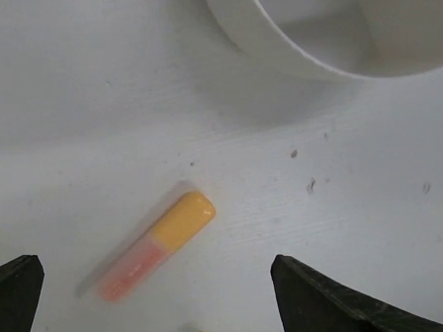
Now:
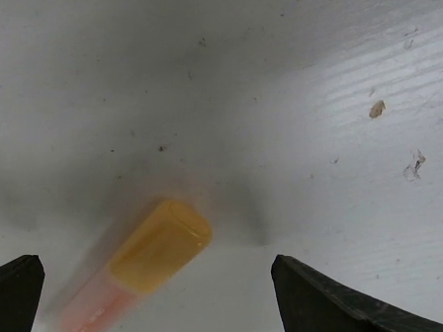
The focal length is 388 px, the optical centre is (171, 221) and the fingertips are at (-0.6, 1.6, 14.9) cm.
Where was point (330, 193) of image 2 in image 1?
[273, 196]
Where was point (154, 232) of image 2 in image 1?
[186, 207]
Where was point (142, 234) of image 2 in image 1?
[178, 209]
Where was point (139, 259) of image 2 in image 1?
[174, 224]
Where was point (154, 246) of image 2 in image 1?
[184, 215]
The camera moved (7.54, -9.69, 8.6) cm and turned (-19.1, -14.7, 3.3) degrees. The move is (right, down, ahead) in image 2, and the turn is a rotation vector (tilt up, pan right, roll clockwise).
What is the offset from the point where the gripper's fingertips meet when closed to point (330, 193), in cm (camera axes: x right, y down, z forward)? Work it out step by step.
In image 1: (273, 196)
Lens distortion: small
With the camera's turn undone = (273, 196) rotated by (19.1, 14.7, -3.3) degrees = (400, 35)
Parallax in y = 35 - 193 = -158 px
Pixels from centre = 35 - 221 = -186 px
Depth = (focal length × move down - pixels from centre × move ahead) / parallax = (388 × (-9.69) - (-186) × 8.6) / (-158) = (-3759.72 - (-1599.6)) / (-158) = -2160.12 / (-158) = 13.7 cm
Right of the camera = (x - centre x) × depth / focal length = (330 - 171) × 13.7 / 388 = 5.6 cm
Down from the camera = (y - centre y) × depth / focal length = (193 - 221) × 13.7 / 388 = -1.0 cm
Offset = (right, down, depth) - fingertips = (5.6, -1.0, 13.7) - (-0.6, 1.6, 14.9) = (6.2, -2.6, -1.2) cm
Between the fingers? no
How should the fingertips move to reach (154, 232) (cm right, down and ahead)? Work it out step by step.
In image 1: (186, 207)
Lens distortion: small
With the camera's turn undone = (186, 207) rotated by (19.1, 14.7, -3.3) degrees = (290, 62)
Parallax in y = 62 - 232 = -170 px
Pixels from centre = 62 - 221 = -159 px
Depth = (focal length × move down - pixels from centre × move ahead) / parallax = (388 × (-9.69) - (-159) × 8.6) / (-170) = (-3759.72 - (-1367.4)) / (-170) = -2392.32 / (-170) = 14.1 cm
Right of the camera = (x - centre x) × depth / focal length = (154 - 171) × 14.1 / 388 = -0.6 cm
Down from the camera = (y - centre y) × depth / focal length = (232 - 221) × 14.1 / 388 = 0.4 cm
Offset = (right, down, depth) - fingertips = (-0.6, 0.4, 14.1) - (-0.6, 1.6, 14.9) = (0.0, -1.2, -0.8) cm
Between the fingers? maybe
